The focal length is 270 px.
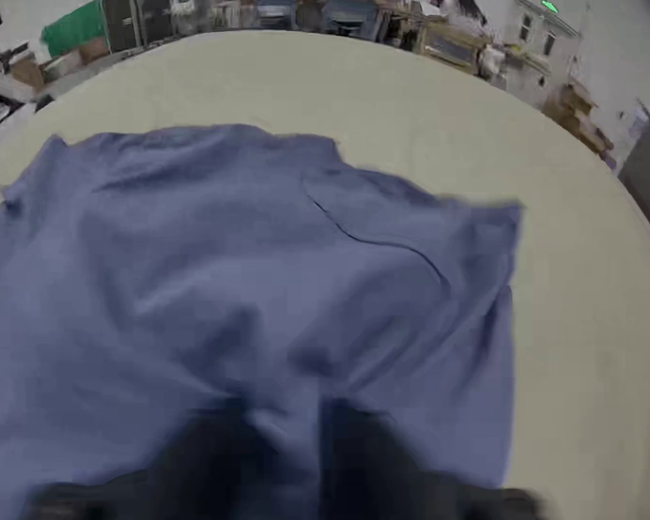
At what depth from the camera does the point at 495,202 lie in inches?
8.94

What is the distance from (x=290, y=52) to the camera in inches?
20.45

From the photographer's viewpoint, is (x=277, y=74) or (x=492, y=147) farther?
(x=277, y=74)

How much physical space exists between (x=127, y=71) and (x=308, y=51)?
1.458ft

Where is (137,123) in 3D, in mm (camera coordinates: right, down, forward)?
(-210, -168, 243)

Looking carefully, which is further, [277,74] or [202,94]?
[277,74]

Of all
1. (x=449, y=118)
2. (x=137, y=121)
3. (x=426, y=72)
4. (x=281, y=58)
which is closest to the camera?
(x=137, y=121)

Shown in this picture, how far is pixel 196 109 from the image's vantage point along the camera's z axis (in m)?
0.27

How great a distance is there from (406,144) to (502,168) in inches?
5.47

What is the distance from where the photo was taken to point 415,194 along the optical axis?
0.21 metres

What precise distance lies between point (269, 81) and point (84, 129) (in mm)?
273

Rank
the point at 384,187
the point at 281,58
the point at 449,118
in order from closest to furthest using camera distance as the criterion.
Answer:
the point at 384,187
the point at 449,118
the point at 281,58

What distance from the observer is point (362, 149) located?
9.42 inches

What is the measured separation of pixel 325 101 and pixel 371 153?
134mm

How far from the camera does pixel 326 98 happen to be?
319 millimetres

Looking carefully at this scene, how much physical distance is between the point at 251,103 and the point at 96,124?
8.43 inches

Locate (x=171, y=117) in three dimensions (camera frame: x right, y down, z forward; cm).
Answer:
(-16.7, -16.8, 25.1)

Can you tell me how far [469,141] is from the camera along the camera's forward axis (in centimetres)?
31.4

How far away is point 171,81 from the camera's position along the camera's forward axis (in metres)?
0.35

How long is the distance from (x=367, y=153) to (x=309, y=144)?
0.06m

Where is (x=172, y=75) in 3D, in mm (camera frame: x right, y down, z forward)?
(-263, -353, 378)

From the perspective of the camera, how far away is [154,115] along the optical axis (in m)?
0.26
